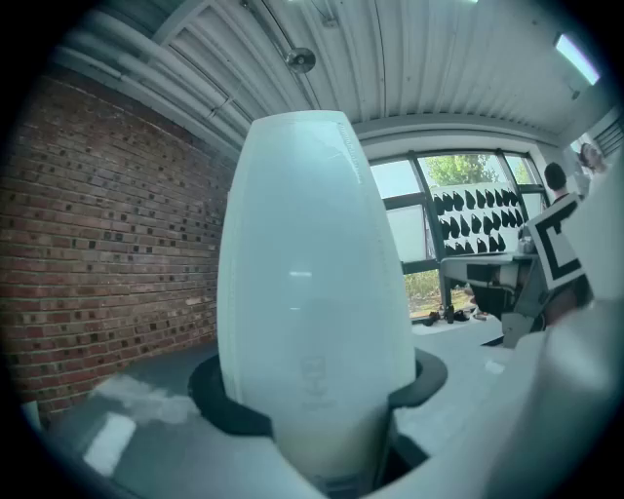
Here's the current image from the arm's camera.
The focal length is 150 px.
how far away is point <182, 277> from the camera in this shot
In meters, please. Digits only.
0.790

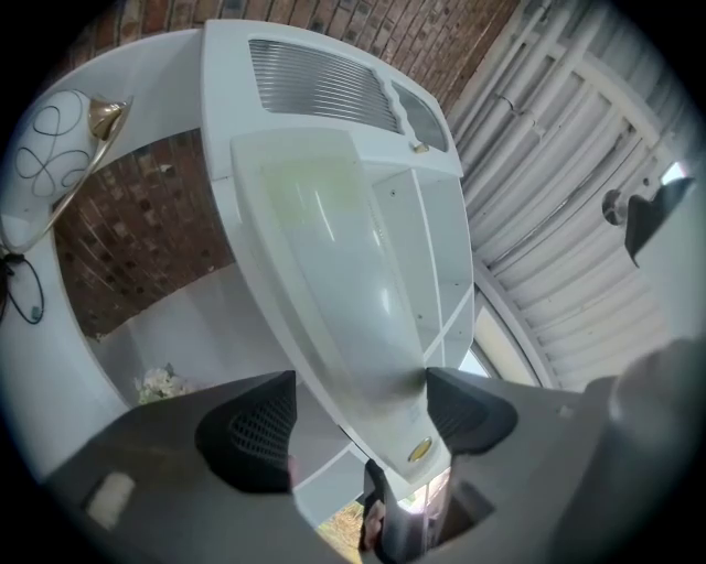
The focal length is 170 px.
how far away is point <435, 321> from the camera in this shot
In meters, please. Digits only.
0.382

